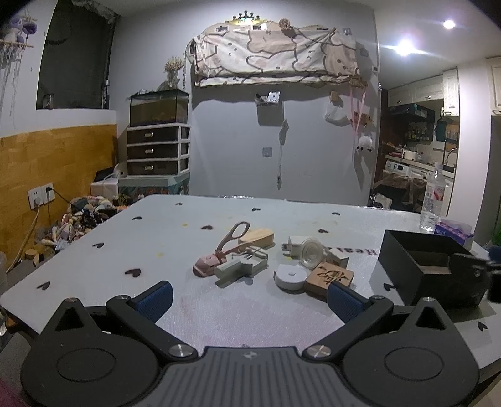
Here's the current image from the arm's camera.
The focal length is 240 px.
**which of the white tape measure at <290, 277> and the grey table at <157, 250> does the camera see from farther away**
grey table

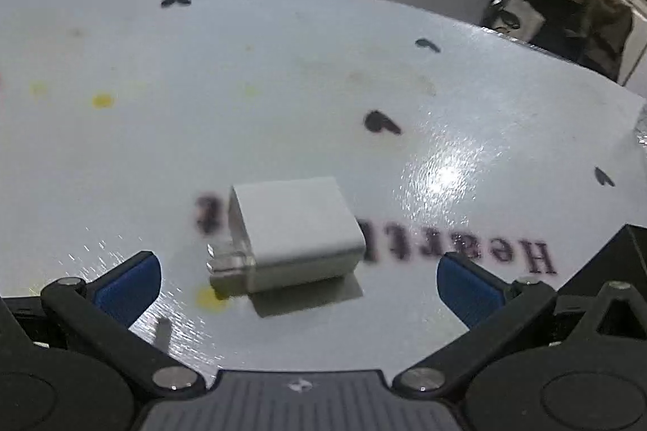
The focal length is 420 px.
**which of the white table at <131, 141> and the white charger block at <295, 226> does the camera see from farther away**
white table

